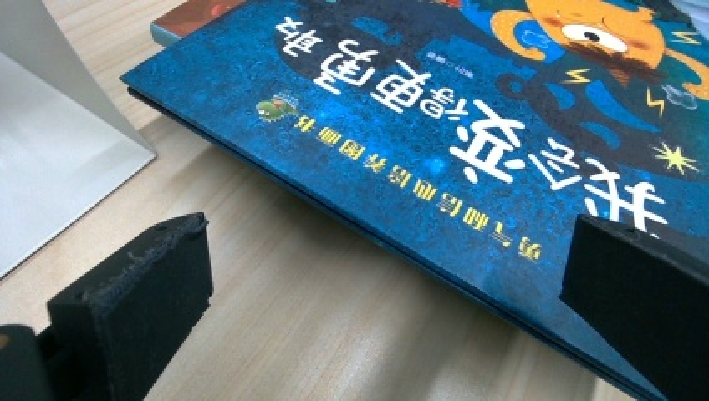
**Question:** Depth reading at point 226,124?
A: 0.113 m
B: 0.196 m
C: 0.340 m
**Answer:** A: 0.113 m

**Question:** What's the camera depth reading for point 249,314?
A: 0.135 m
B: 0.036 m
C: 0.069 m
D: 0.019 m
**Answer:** A: 0.135 m

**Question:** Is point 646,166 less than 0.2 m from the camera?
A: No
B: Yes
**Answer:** B: Yes

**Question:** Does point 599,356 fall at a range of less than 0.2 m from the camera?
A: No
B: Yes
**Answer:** B: Yes

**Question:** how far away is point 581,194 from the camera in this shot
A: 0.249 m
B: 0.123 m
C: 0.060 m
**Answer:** B: 0.123 m

